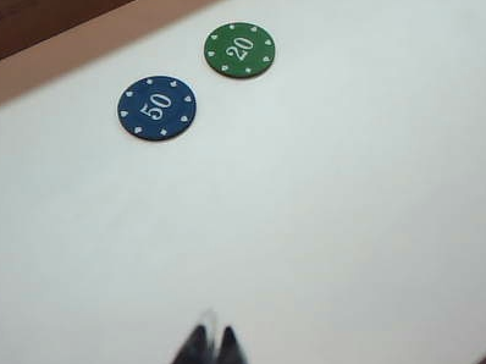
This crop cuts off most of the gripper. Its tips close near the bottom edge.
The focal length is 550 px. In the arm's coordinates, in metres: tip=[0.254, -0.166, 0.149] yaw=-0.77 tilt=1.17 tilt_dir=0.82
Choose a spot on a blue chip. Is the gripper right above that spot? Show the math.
Blue chip: at (155, 108)
Going straight down, the gripper lands: below the picture
Error right in the picture ≈ -0.049 m
Error up in the picture ≈ 0.146 m
Picture right, in the arm's axes = (cos(yaw), sin(yaw)) = (cos(-0.77), sin(-0.77)) = (0.718, -0.696)
Picture up, in the arm's axes = (-sin(yaw), cos(yaw)) = (0.696, 0.718)
Move = error right × picture right + error up × picture up = -0.049 × (0.718, -0.696) + 0.146 × (0.696, 0.718) = (0.066, 0.139) m
Target = tip + move = (0.254, -0.166) + (0.066, 0.139) = (0.320, -0.027) m
Distance to move = √(0.066² + 0.139²) = 0.154 m
Lined up (within 0.02 m)? 0.154 ≥ 0.02, so no
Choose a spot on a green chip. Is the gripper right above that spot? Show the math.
Green chip: at (239, 49)
Going straight down, the gripper lands: below the picture
Error right in the picture ≈ -0.010 m
Error up in the picture ≈ 0.187 m
Picture right, in the arm's axes = (cos(yaw), sin(yaw)) = (cos(-0.77), sin(-0.77)) = (0.718, -0.696)
Picture up, in the arm's axes = (-sin(yaw), cos(yaw)) = (0.696, 0.718)
Move = error right × picture right + error up × picture up = -0.010 × (0.718, -0.696) + 0.187 × (0.696, 0.718) = (0.123, 0.141) m
Target = tip + move = (0.254, -0.166) + (0.123, 0.141) = (0.377, -0.025) m
Distance to move = √(0.123² + 0.141²) = 0.187 m
Lined up (within 0.02 m)? 0.187 ≥ 0.02, so no
